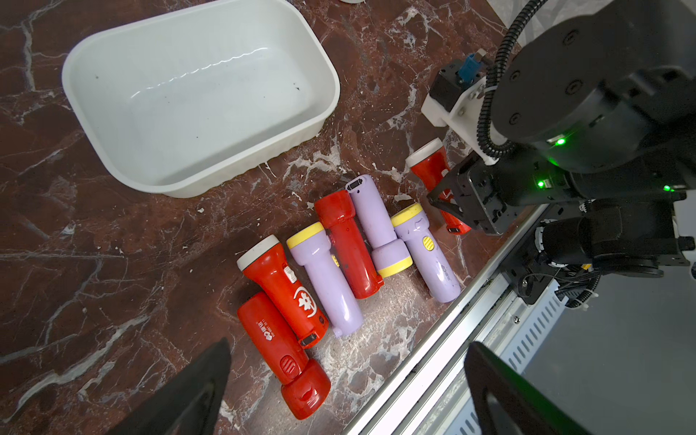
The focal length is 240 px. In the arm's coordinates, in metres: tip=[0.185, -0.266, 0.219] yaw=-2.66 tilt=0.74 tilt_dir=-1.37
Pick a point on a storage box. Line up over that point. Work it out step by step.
Storage box: pixel (241, 166)
Going straight down, the gripper lands at: (305, 307)
Offset right in the image ≈ -0.075 m
Offset up in the image ≈ 0.139 m
Image right, in the arm's axes = (cos(yaw), sin(yaw)) = (cos(-2.66), sin(-2.66)) = (-0.886, -0.463)
Image up, in the arm's axes = (-sin(yaw), cos(yaw)) = (0.463, -0.886)
Move = offset right * image right + offset up * image up = -0.075 * (-0.886, -0.463) + 0.139 * (0.463, -0.886) = (0.131, -0.088) m
Target = tip + move = (0.185, -0.266) + (0.131, -0.088) = (0.316, -0.354) m
Length of the move = sqrt(0.131^2 + (-0.088)^2) = 0.158 m
Already lined up (within 0.02 m)? 0.158 >= 0.02, so no
